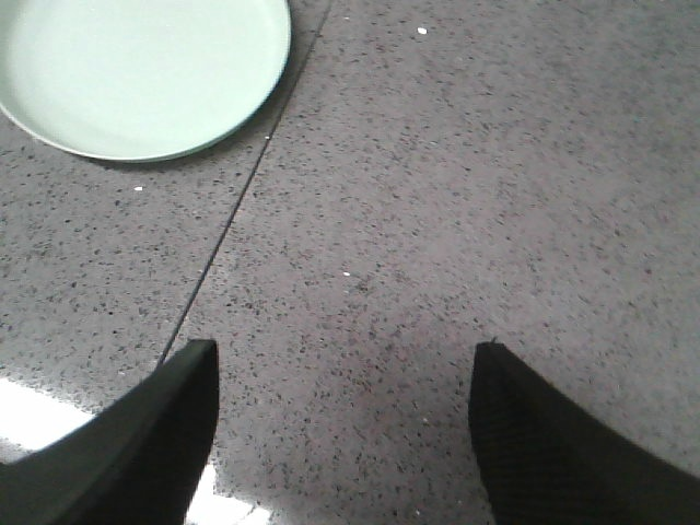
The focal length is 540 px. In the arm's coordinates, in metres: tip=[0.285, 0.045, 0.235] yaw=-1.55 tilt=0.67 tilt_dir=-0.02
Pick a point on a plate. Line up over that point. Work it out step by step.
Plate: at (132, 81)
Spot straight below the gripper: (332, 398)
Offset right in the picture ≈ -0.127 m
Offset up in the picture ≈ 0.187 m
Picture right, in the arm's axes = (cos(yaw), sin(yaw)) = (cos(-1.55), sin(-1.55)) = (0.021, -1.000)
Picture up, in the arm's axes = (-sin(yaw), cos(yaw)) = (1.000, 0.021)
Move = offset right × picture right + offset up × picture up = -0.127 × (0.021, -1.000) + 0.187 × (1.000, 0.021) = (0.184, 0.131) m
New position = tip + move = (0.285, 0.045) + (0.184, 0.131) = (0.469, 0.176) m
Distance to move = √(0.184² + 0.131²) = 0.226 m
Lined up before moving (within 0.02 m)? 0.226 ≥ 0.02, so no
